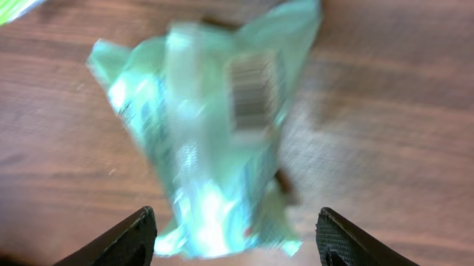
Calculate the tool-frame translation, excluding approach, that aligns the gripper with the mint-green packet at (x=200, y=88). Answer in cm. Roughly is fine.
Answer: It's 1 cm left and 5 cm up in the gripper's frame.
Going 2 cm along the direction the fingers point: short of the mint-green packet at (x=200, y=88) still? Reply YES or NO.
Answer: NO
